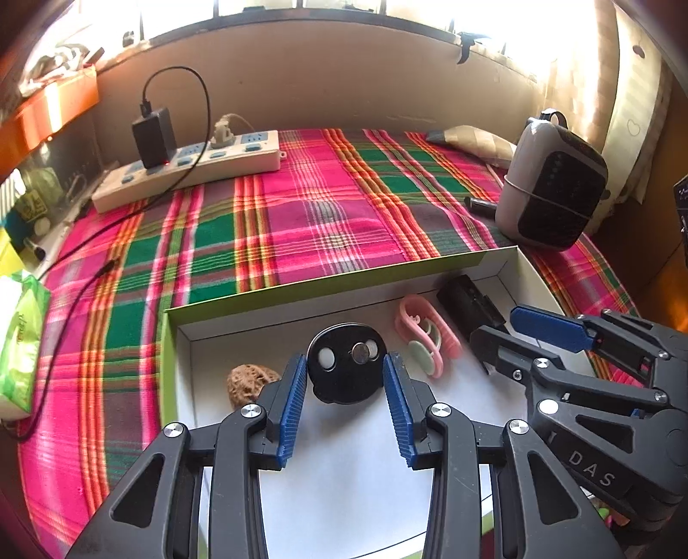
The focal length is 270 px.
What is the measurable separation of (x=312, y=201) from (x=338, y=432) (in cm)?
19.7

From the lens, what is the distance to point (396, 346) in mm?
155

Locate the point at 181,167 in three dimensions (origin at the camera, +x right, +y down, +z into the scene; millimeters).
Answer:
(-182, -140, 232)

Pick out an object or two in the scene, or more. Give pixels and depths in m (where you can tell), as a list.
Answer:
- grey fan heater [553,189]: 0.172 m
- white power strip [233,163]: 0.247 m
- pink clip [424,340]: 0.141 m
- brown walnut [250,385]: 0.109 m
- green tissue pack [19,344]
- black round disc [346,363]: 0.124 m

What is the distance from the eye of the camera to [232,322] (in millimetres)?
141

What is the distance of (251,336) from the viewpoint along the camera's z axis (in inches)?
5.94

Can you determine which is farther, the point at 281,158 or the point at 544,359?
the point at 281,158

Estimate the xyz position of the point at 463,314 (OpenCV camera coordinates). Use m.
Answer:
(0.074, 0.013, 0.153)

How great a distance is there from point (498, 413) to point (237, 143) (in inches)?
14.28

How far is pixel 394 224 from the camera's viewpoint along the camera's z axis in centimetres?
22.7

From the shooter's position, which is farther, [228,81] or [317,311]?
[228,81]

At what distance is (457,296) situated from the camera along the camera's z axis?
15.8 centimetres

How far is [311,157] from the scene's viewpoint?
29.7 cm

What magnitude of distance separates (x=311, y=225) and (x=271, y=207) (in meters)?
0.043

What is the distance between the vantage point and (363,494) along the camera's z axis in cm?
10.5

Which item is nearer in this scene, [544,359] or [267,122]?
[544,359]

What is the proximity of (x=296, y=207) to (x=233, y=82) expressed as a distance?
1.046 feet

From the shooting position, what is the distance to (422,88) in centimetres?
37.8
